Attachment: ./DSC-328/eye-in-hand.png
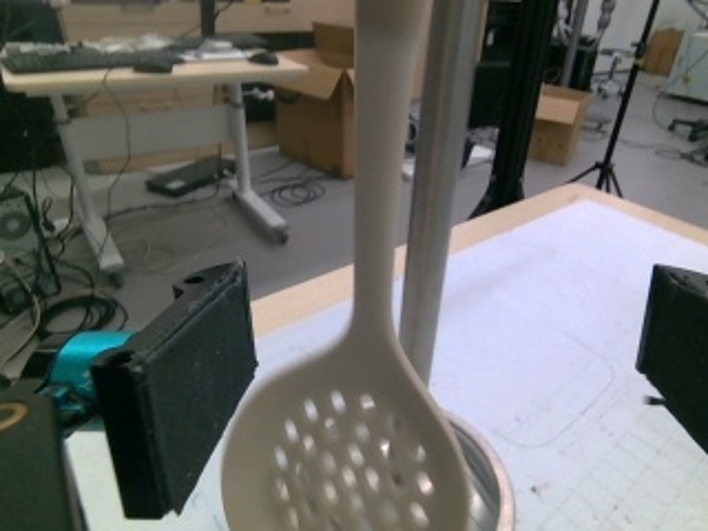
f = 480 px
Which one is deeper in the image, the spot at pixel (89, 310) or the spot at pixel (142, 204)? the spot at pixel (142, 204)
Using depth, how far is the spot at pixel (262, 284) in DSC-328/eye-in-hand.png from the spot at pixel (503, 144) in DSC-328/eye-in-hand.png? 0.91 meters
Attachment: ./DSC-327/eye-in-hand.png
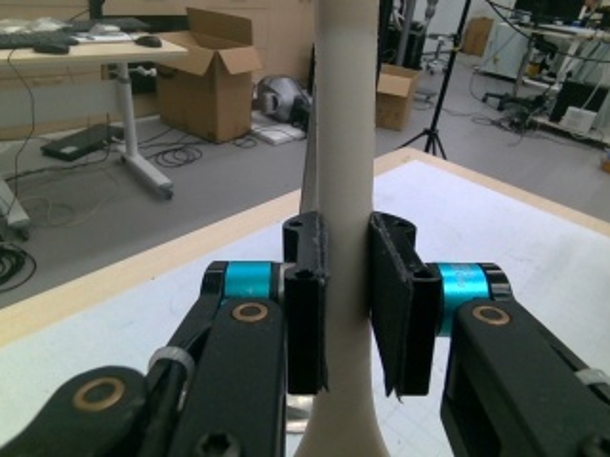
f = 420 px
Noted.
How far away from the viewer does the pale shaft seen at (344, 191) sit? 0.09 meters
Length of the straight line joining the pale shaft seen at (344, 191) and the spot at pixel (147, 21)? 2.73 meters
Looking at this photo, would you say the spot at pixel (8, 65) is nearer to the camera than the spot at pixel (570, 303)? no
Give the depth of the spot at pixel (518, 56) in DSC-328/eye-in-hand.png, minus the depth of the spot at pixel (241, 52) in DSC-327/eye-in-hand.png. -0.82 meters
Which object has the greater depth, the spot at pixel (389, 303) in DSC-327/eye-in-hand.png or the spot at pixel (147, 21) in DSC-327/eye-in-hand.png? the spot at pixel (147, 21) in DSC-327/eye-in-hand.png
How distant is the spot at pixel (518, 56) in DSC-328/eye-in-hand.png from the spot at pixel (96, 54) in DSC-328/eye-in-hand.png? 1.22 meters
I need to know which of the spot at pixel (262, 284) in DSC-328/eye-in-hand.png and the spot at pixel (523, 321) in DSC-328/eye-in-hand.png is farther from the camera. the spot at pixel (262, 284) in DSC-328/eye-in-hand.png
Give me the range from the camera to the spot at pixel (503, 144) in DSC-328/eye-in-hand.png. 1.51 meters
